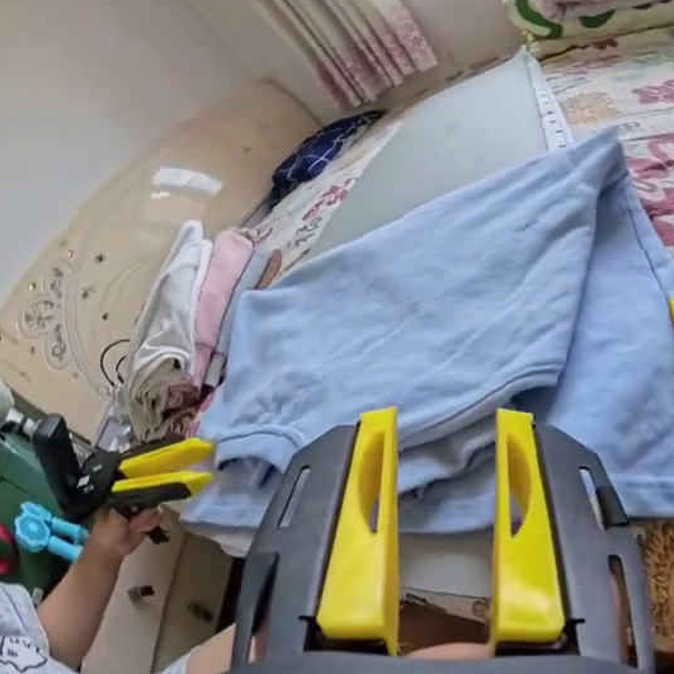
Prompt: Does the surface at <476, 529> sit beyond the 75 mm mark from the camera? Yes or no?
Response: yes

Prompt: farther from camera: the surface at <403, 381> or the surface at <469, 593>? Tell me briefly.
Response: The surface at <403, 381>, it's more distant.

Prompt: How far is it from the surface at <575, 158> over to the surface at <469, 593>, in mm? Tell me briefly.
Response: It's about 408 mm.

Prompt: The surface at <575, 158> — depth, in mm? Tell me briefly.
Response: The surface at <575, 158> sits about 303 mm away.

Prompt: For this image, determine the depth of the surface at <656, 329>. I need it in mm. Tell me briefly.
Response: Looks like 166 mm.

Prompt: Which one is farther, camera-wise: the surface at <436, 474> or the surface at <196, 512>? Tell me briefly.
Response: The surface at <196, 512> is the farther one.

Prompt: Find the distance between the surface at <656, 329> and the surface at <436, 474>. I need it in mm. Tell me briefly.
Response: My estimate is 173 mm.

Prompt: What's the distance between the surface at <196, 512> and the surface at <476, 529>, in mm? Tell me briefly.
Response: About 362 mm, straight-line.

